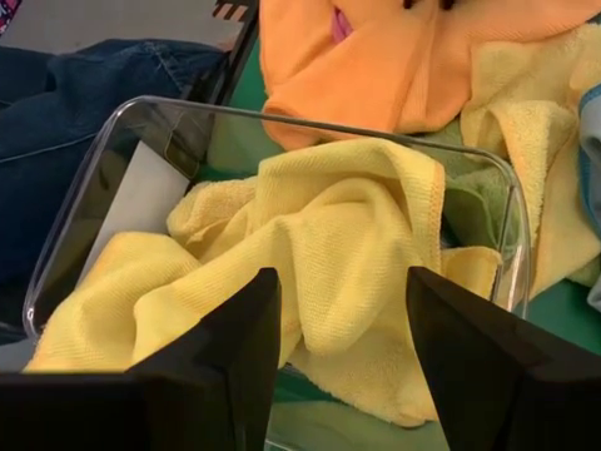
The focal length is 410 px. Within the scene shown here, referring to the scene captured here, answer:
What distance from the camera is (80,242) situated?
9.91 inches

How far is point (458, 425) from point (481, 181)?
191mm

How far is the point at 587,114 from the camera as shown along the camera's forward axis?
222 mm

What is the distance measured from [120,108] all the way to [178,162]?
62 mm

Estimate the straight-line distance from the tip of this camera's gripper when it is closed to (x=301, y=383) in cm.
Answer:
19.6

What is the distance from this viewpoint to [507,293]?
0.182 meters

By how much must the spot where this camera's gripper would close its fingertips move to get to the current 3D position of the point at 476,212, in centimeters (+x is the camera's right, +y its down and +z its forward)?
(8.8, -2.6, 12.1)

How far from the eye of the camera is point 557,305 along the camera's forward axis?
266mm

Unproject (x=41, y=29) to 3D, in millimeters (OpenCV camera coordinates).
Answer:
(-1121, -850, 1762)

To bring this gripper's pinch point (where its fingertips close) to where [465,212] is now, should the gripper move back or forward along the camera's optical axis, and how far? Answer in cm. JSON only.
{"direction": "forward", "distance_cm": 12.9}

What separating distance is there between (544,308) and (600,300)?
0.032 metres

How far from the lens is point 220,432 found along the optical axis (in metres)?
0.059

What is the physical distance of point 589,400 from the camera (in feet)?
0.147

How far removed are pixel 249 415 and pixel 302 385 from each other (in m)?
0.220

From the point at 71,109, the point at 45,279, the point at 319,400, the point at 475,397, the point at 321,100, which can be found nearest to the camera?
the point at 475,397

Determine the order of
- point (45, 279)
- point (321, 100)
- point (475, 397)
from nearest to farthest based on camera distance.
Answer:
1. point (475, 397)
2. point (45, 279)
3. point (321, 100)

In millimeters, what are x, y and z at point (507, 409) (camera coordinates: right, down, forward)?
(31, 28, 61)

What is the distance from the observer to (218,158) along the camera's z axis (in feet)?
1.090

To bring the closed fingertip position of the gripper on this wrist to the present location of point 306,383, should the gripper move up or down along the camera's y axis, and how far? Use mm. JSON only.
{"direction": "down", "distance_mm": 90}

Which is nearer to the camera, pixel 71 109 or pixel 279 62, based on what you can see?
pixel 279 62

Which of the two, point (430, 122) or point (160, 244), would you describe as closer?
point (160, 244)

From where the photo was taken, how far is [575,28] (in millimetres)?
289

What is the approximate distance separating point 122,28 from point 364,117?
1.736m

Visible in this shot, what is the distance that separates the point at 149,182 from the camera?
291 mm

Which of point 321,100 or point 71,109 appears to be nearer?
point 321,100

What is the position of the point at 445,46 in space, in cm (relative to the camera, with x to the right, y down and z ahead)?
(10.6, -13.1, 29.6)

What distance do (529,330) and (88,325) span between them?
20.7 cm
